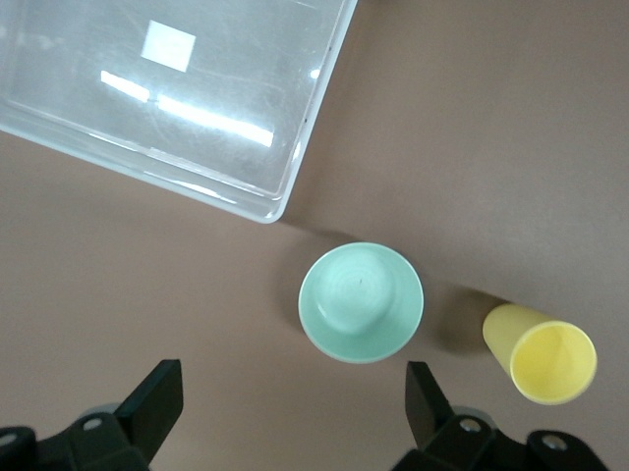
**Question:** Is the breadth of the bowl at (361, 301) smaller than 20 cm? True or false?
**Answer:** True.

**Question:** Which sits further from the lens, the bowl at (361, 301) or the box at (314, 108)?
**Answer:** The bowl.

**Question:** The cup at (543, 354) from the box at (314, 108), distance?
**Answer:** ~33.0 cm.

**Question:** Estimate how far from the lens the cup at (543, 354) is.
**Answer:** ~38.1 cm.

